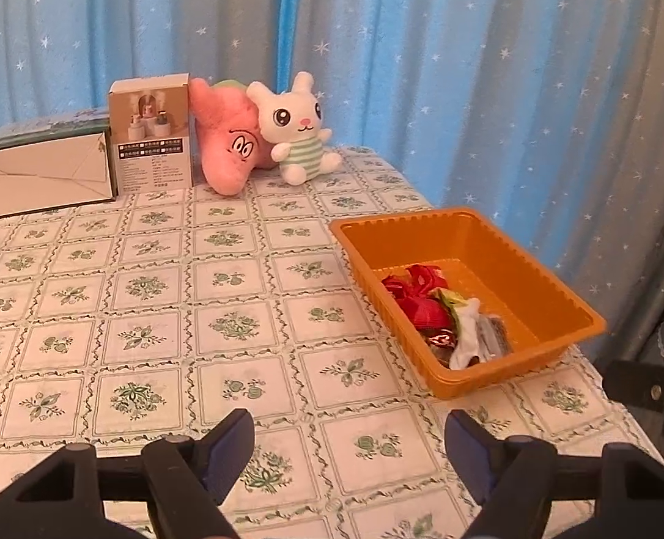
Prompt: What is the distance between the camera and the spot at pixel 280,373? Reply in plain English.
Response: 425 millimetres from the camera.

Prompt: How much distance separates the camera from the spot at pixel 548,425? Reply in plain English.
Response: Estimated at 382 millimetres.

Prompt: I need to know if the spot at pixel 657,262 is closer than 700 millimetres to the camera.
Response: no

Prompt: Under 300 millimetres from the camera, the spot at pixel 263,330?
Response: no

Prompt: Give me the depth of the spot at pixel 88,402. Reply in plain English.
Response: Looks like 371 millimetres.

